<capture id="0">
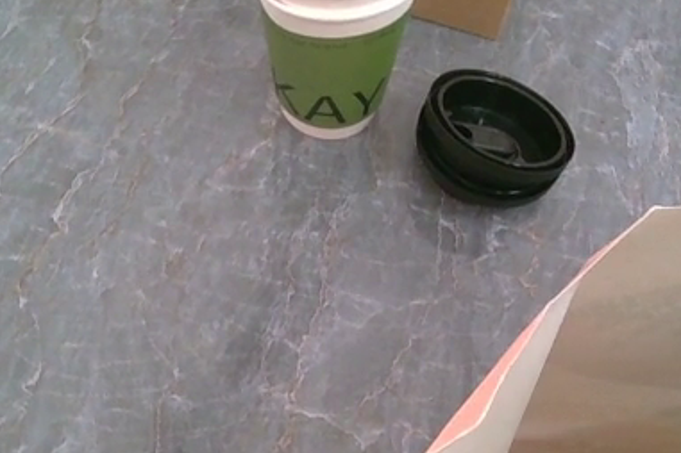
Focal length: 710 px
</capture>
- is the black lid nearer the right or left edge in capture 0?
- Right
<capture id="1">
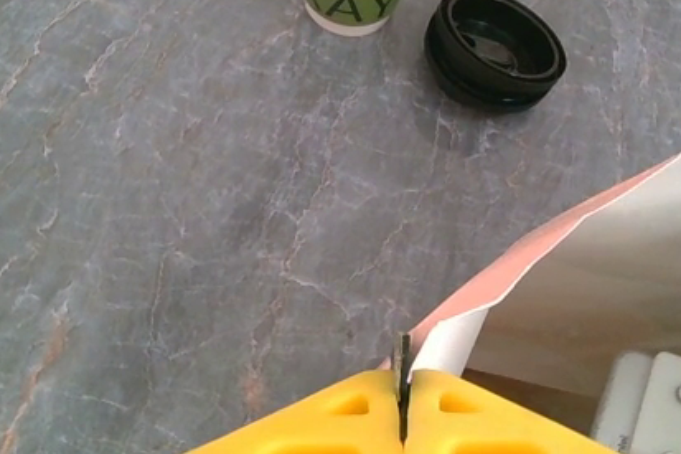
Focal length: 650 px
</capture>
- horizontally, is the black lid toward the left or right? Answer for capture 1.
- Right
